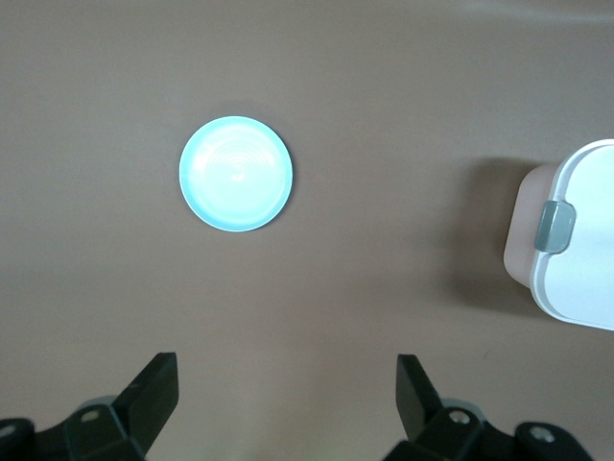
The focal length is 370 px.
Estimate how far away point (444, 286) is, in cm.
63.6
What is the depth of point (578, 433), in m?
0.665
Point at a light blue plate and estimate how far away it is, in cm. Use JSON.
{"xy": [235, 165], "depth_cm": 61.1}
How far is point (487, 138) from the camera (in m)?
0.601
